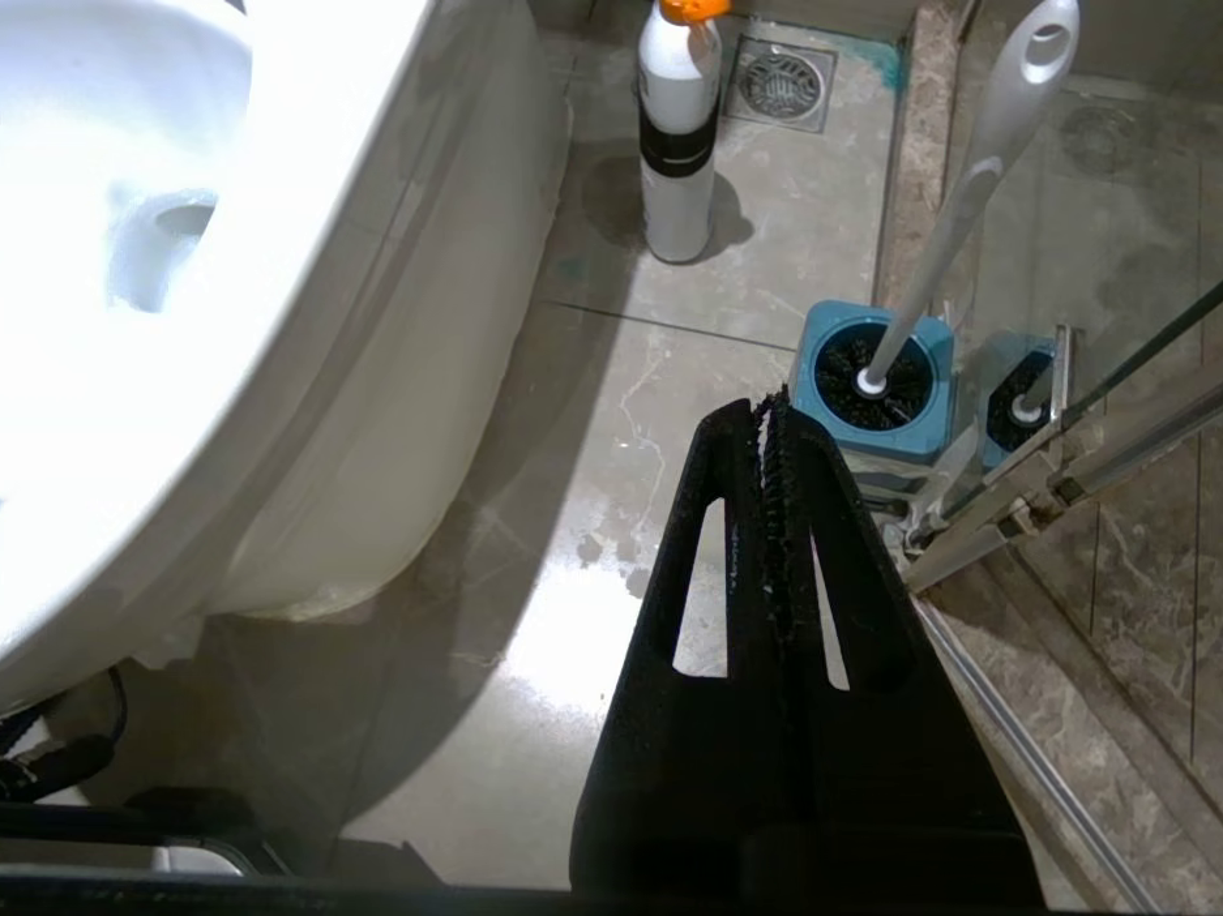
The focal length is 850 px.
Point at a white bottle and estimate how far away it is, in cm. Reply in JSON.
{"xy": [680, 50], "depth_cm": 57.2}
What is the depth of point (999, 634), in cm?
65.4
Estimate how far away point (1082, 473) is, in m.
0.377
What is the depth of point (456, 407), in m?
0.674
